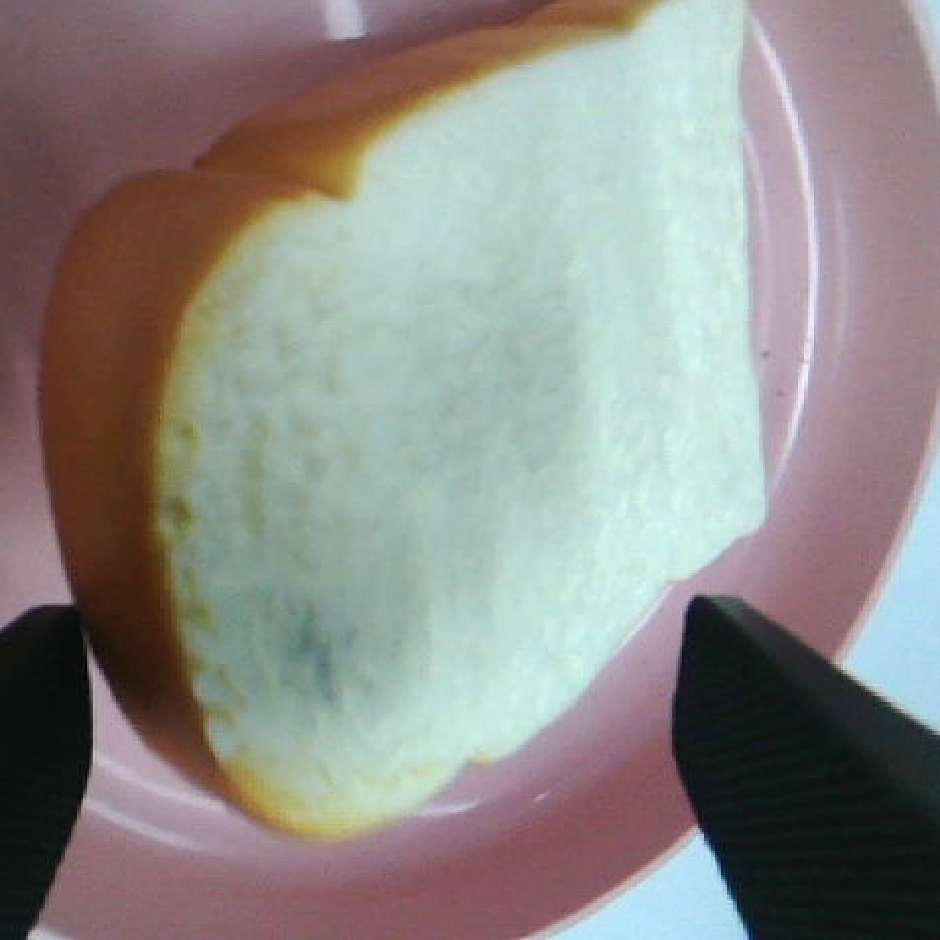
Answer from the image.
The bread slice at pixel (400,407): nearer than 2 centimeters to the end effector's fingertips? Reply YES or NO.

NO

